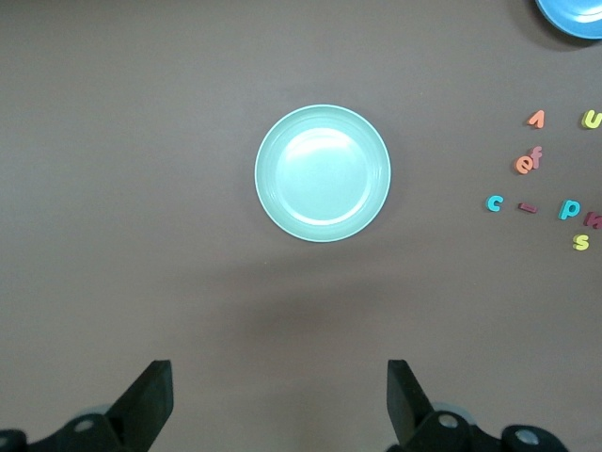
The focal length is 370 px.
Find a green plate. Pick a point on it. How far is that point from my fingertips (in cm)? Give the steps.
Where the fingertips would meet: at (281, 368), depth ≈ 16.4 cm
Green plate: at (323, 165), depth ≈ 54.3 cm
Ahead = object depth − fingertip depth = 54.3 − 16.4 = 37.9 cm
Right of the fingertips ≈ 3.9 cm
Down from the fingertips ≈ -15.9 cm
Distance = √(ahead² + right² + down²) = √(37.9² + 3.9² + (-15.9)²) = 41.3 cm
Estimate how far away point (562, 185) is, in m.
0.562
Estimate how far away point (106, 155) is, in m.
0.541
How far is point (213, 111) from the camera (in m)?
0.535
